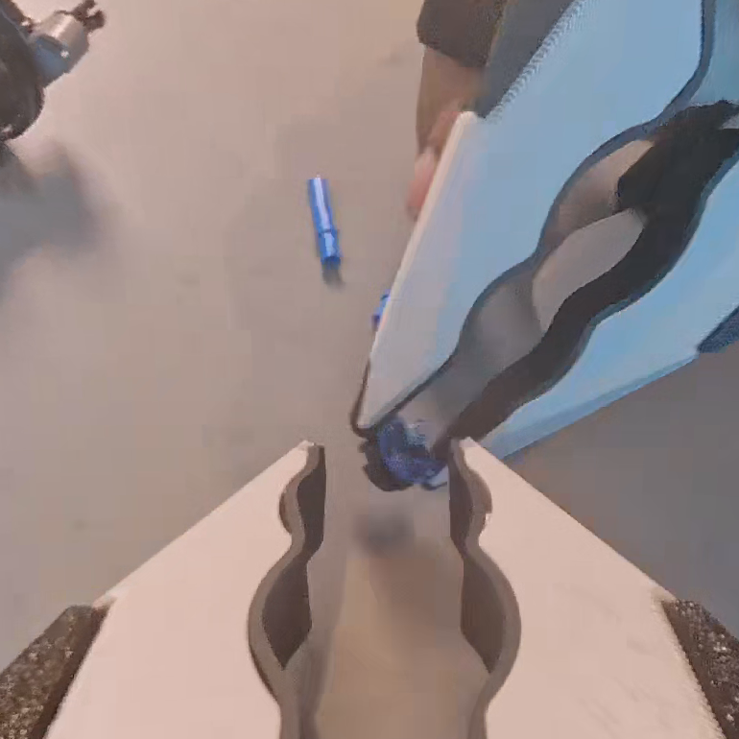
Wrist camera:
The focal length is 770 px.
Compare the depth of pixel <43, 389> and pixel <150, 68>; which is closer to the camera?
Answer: Pixel <43, 389>
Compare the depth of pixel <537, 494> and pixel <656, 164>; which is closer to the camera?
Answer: Pixel <537, 494>
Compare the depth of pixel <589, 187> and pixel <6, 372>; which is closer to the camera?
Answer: Pixel <6, 372>
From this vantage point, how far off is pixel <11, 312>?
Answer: 16.6 cm
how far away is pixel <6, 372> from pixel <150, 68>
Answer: 9.1 cm
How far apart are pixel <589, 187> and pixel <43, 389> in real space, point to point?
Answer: 18.4 cm
